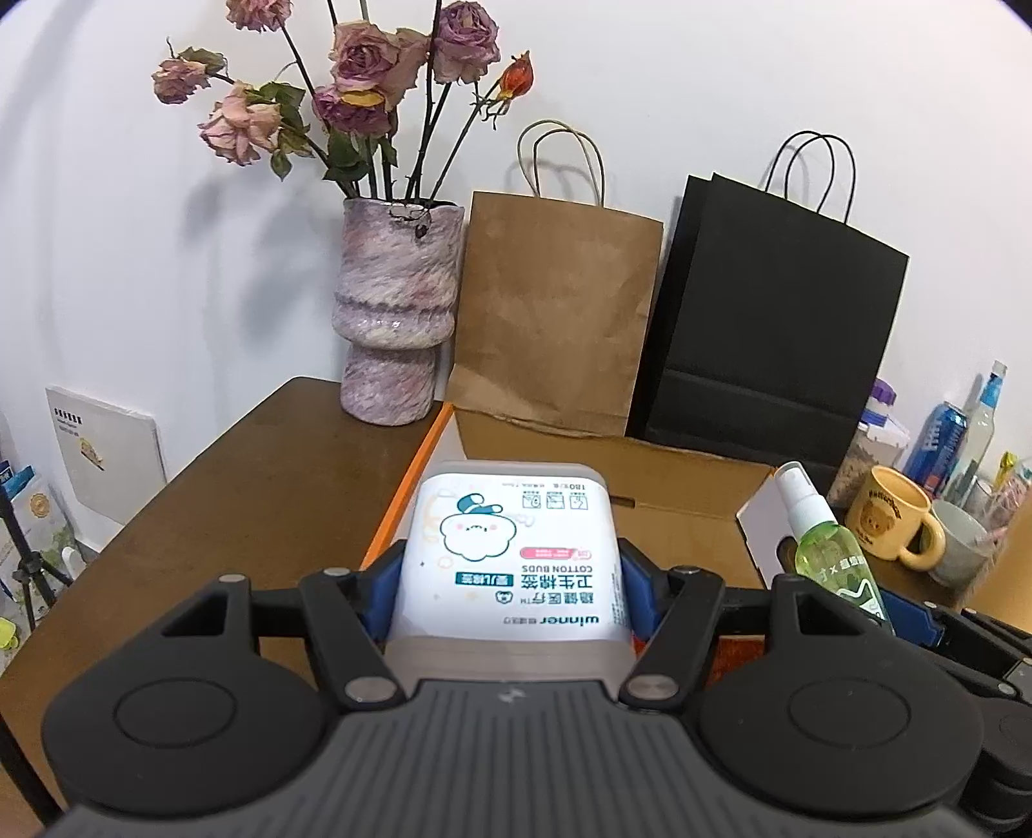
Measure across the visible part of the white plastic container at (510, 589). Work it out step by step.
True size ≈ 5.7 cm
Opposite edges: (401, 576), (621, 578)
Size in pixels = √((621 - 401)² + (578 - 576)²) = 220 px
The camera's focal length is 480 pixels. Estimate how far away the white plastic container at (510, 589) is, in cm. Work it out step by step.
Distance from the camera = focal length × true size / size in pixels = 480 × 5.7 / 220 = 12.4 cm
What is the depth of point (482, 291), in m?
0.510
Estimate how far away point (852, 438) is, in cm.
45.9
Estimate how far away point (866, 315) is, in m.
0.402
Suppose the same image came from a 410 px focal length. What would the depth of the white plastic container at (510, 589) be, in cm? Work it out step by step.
Distance from the camera = focal length × true size / size in pixels = 410 × 5.7 / 220 = 10.6 cm
